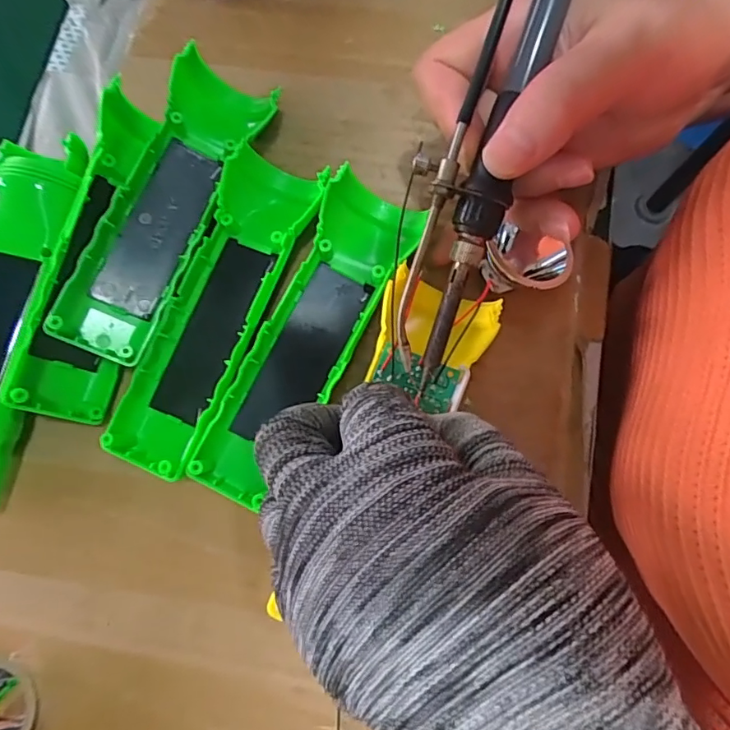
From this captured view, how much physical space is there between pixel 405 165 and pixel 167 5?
0.191 meters

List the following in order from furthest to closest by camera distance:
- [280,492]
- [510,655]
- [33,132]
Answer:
[33,132] > [280,492] > [510,655]

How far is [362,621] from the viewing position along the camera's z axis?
4.96 inches

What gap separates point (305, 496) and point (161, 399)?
5.32 inches

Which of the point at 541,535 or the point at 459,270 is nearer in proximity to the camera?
the point at 541,535

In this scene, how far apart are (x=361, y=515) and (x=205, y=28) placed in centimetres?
31.6

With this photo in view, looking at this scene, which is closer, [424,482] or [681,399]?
[424,482]

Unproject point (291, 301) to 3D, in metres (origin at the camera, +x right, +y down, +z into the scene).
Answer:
(-0.035, -0.031, 0.245)

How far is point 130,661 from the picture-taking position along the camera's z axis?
0.226 meters

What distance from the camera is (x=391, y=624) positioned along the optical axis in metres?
0.122

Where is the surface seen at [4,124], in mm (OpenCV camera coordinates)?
(-713, -475, 1009)

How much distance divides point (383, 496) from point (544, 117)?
0.140 meters

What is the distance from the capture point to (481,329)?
0.241 m

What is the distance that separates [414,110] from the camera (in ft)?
0.923

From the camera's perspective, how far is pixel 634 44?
0.574ft

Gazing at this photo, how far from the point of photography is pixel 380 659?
12.5 cm

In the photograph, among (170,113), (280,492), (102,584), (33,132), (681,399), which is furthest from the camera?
(33,132)

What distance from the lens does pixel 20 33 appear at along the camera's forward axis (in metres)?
0.836

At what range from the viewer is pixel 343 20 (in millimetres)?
305

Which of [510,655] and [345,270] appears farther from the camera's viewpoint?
[345,270]

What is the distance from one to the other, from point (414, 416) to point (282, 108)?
21.8 centimetres

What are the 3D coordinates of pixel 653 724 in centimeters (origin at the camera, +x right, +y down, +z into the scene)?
(6.6, 8.3, 11.7)

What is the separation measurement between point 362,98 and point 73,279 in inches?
7.16
